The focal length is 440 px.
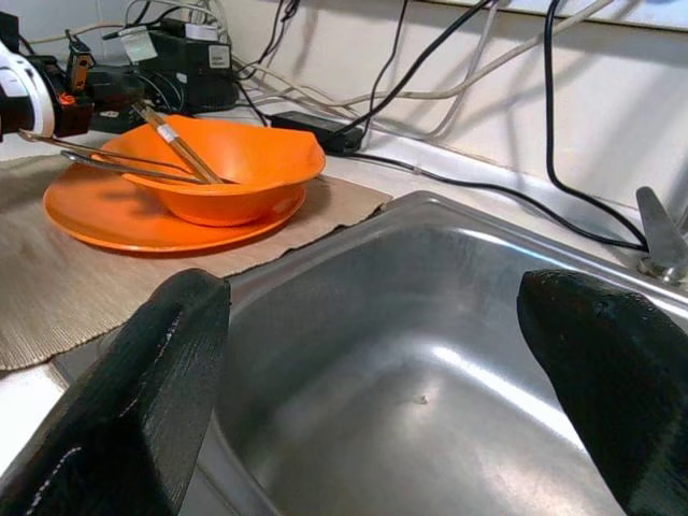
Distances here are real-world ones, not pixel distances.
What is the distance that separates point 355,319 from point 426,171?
0.804ft

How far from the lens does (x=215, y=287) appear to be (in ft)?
0.30

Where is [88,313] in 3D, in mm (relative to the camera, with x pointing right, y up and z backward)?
(-159, -39, -268)

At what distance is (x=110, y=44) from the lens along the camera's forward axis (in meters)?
0.79

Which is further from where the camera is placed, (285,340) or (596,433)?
(285,340)

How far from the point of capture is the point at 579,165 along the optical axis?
0.48m

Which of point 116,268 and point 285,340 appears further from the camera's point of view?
point 285,340

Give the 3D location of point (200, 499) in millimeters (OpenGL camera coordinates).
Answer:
(-60, -105, -181)

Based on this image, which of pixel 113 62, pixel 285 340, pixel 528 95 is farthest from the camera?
pixel 113 62

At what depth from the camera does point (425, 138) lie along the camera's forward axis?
592mm

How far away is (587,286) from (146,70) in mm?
786

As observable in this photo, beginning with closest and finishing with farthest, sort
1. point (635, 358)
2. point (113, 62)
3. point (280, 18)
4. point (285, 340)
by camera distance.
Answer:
point (635, 358) < point (285, 340) < point (280, 18) < point (113, 62)

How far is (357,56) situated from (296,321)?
1.392 ft

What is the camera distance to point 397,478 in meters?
0.39

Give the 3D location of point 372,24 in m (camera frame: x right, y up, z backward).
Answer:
(0.040, 0.309, -0.585)

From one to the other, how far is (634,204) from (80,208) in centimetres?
55.3

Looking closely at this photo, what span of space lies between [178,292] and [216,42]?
2.445 ft

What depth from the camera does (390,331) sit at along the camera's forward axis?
494 mm

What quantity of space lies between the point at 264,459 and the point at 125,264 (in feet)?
0.67

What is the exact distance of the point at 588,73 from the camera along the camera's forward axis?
44.4 cm

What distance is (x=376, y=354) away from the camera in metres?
0.49

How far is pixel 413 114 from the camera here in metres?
0.59
